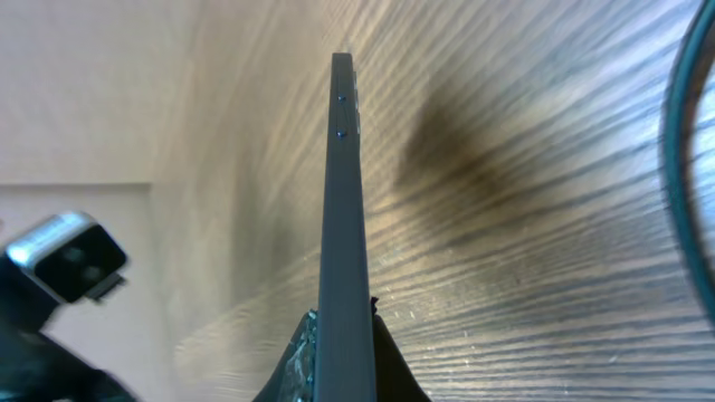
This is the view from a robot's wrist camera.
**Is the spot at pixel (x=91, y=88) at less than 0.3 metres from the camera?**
No.

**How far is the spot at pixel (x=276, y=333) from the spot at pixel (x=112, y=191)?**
0.740 metres.

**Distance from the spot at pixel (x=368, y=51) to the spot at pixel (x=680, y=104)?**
0.157 metres.

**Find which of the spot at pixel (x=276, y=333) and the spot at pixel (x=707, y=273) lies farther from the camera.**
The spot at pixel (x=276, y=333).

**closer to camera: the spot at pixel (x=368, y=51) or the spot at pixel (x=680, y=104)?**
The spot at pixel (x=680, y=104).

